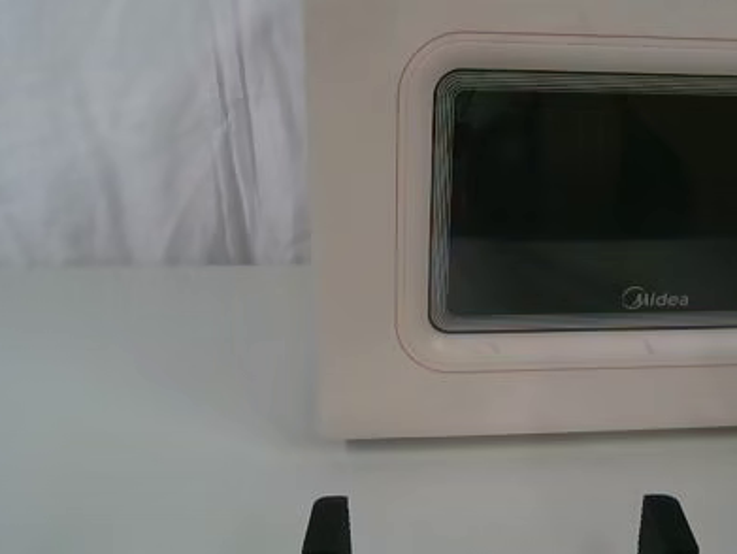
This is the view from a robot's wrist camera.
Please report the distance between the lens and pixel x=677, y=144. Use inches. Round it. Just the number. 13
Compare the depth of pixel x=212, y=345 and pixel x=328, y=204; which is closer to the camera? pixel x=328, y=204
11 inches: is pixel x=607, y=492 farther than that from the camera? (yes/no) Yes.
